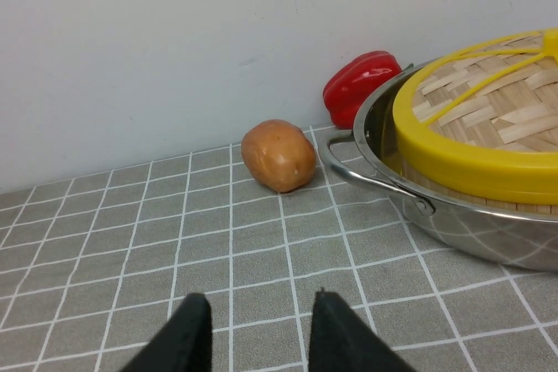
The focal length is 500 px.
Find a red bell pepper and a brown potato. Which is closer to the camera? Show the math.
Red bell pepper: pixel (374, 67), depth: about 48.7 cm
Brown potato: pixel (278, 153), depth: about 43.4 cm
Depths: 43.4 < 48.7
Answer: brown potato
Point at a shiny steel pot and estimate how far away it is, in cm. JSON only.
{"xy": [514, 238], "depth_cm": 28.3}
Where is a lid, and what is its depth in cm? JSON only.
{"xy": [497, 108], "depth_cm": 30.7}
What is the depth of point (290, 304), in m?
0.342
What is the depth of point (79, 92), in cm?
54.4
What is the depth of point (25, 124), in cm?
56.6
